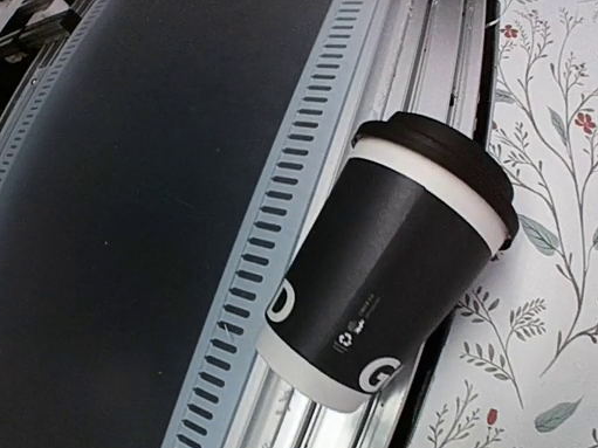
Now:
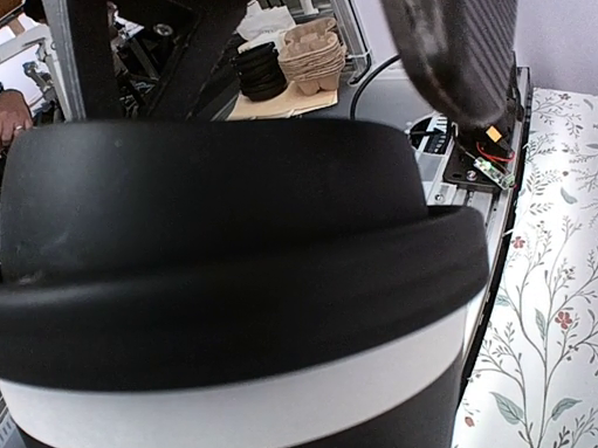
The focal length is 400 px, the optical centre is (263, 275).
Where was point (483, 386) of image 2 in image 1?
hidden
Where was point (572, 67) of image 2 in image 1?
out of view
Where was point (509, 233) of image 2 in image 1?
[496, 21]
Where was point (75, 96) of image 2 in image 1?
moved
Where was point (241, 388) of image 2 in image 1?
out of view
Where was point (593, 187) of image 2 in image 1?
out of view
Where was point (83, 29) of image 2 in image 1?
moved
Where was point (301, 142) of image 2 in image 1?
moved
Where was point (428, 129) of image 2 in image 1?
out of view
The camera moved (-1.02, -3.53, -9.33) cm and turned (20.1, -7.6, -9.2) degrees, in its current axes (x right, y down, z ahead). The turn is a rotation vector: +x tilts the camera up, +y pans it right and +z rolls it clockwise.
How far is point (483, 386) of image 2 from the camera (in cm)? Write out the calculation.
Match in image 1: hidden, so can't triangulate
Depth ≈ 27.1 cm
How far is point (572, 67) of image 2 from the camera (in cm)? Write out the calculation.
Match in image 1: out of view, so can't triangulate
Depth ≈ 42.7 cm
